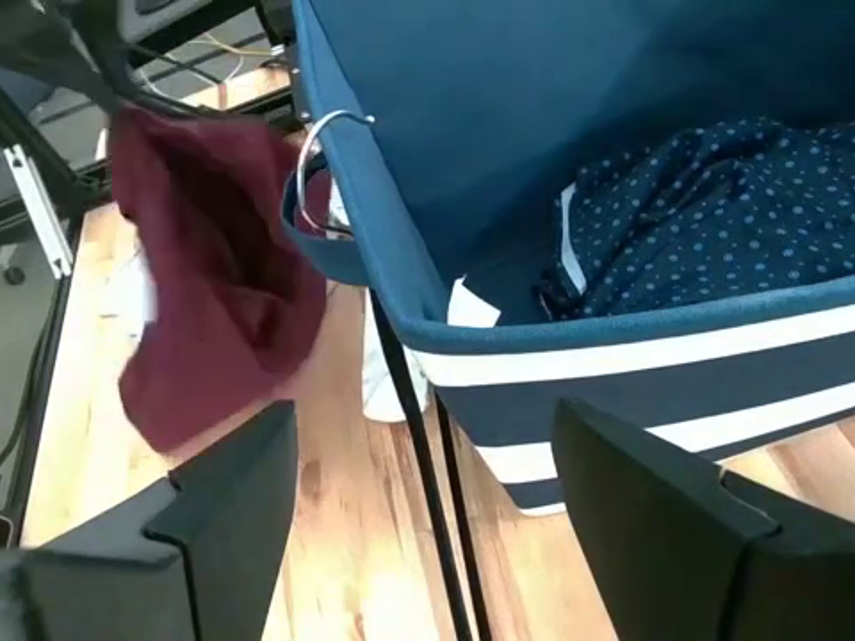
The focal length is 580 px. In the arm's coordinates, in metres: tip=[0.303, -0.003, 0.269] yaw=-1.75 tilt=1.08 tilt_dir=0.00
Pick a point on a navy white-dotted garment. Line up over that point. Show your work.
Navy white-dotted garment: pixel (763, 205)
Going straight down, the gripper lands: below the picture
Offset right in the picture ≈ 0.170 m
Offset up in the picture ≈ 0.221 m
Picture right, in the arm's axes = (cos(yaw), sin(yaw)) = (cos(-1.75), sin(-1.75)) = (-0.178, -0.984)
Picture up, in the arm's axes = (-sin(yaw), cos(yaw)) = (0.984, -0.178)
Move = offset right * picture right + offset up * picture up = 0.170 * (-0.178, -0.984) + 0.221 * (0.984, -0.178) = (0.187, -0.207) m
Target = tip + move = (0.303, -0.003) + (0.187, -0.207) = (0.490, -0.210) m
Length of the move = sqrt(0.187^2 + (-0.207)^2) = 0.279 m
Lined up before moving (within 0.02 m)? 0.279 >= 0.02, so no
